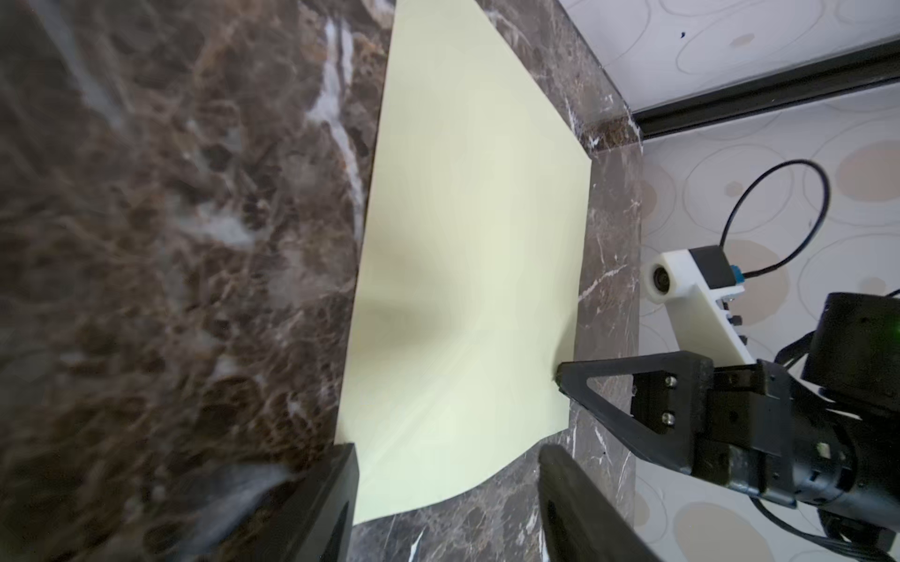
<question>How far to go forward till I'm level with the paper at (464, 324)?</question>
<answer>0.057 m</answer>
